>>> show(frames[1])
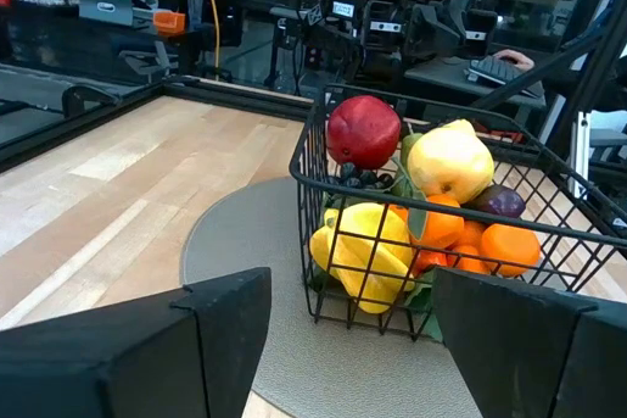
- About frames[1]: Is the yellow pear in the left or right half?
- right
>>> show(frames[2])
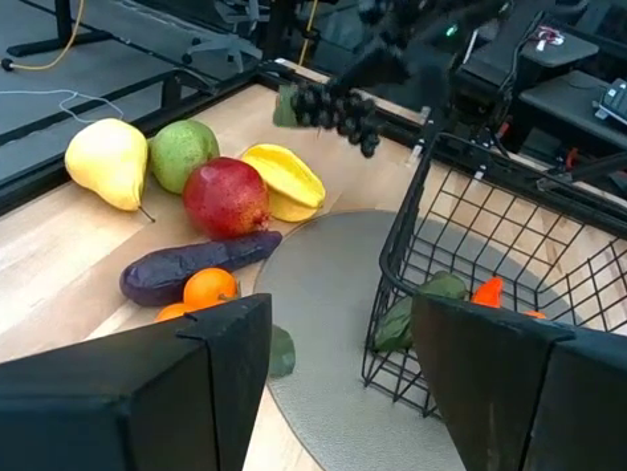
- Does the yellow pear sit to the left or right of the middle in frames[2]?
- left
